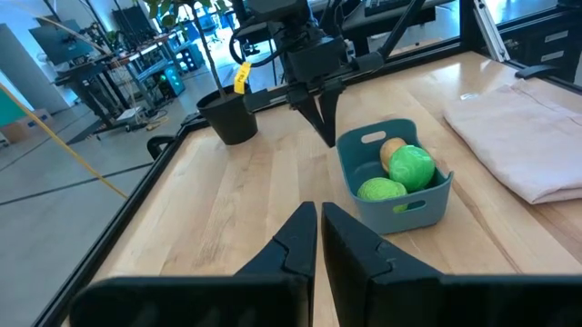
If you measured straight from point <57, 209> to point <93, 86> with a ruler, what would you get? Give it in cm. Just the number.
192
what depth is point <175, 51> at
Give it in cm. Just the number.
516
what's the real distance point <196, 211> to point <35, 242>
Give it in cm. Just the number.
279
